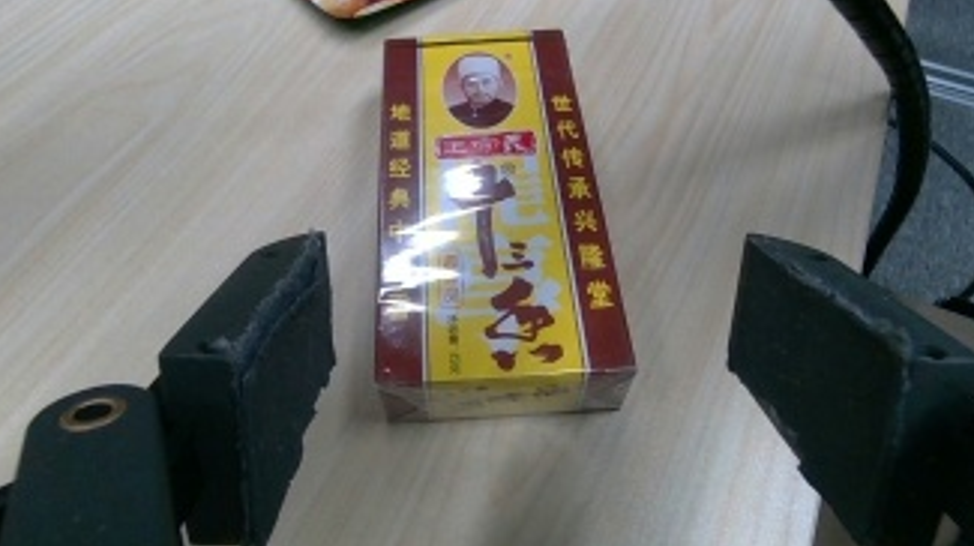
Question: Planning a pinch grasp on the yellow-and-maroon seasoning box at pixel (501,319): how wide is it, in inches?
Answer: The yellow-and-maroon seasoning box at pixel (501,319): about 2.2in.

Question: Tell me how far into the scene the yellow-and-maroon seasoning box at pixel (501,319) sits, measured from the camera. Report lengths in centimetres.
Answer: It's 15.2cm away.

